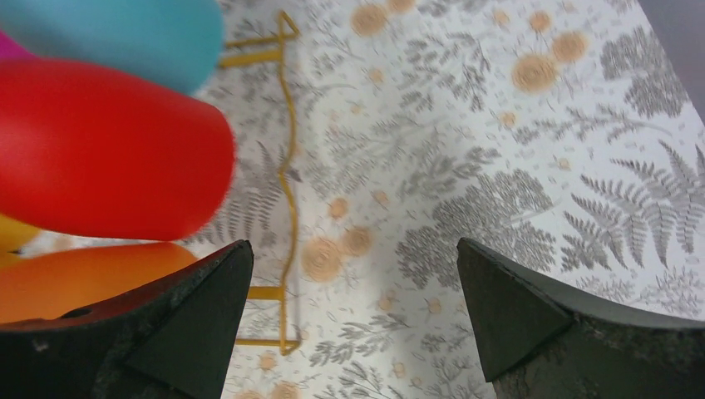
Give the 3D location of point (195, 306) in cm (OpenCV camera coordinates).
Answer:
(-4.4, 2.8, 9.8)

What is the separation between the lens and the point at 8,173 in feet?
0.41

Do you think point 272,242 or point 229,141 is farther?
point 272,242

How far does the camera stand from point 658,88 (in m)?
0.33

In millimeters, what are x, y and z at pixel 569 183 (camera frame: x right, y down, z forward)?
(197, -19, 330)

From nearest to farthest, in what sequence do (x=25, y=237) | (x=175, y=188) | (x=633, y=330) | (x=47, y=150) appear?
(x=633, y=330) < (x=47, y=150) < (x=175, y=188) < (x=25, y=237)

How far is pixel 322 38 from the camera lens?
0.40 m

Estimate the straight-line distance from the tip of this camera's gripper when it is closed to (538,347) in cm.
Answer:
8.0

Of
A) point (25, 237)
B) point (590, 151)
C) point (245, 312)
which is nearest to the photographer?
point (590, 151)

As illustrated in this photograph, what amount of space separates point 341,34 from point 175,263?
1.031 feet

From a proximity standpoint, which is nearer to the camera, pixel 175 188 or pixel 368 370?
pixel 175 188

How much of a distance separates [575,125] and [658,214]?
0.10 meters

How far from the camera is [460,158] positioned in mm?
354

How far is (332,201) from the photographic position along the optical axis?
37.5 cm

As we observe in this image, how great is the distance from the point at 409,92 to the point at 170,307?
0.34m

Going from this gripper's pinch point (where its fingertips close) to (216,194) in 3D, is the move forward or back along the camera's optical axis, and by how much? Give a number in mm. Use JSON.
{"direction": "forward", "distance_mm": 36}

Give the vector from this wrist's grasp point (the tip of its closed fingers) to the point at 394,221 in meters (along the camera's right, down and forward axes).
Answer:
(0.039, 0.000, 0.210)

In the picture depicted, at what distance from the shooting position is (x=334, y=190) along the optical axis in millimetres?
376

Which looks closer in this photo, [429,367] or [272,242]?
[429,367]

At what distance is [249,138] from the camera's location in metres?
0.41

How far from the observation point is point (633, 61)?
1.090ft

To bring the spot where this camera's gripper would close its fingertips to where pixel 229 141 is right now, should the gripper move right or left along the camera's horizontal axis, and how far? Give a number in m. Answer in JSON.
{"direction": "left", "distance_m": 0.066}

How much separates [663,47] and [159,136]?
0.42m

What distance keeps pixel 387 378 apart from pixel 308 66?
0.34 meters

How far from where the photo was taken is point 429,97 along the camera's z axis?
0.37m

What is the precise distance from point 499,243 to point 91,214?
311 millimetres

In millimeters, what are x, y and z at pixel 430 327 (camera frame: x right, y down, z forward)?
(70, 117, 339)
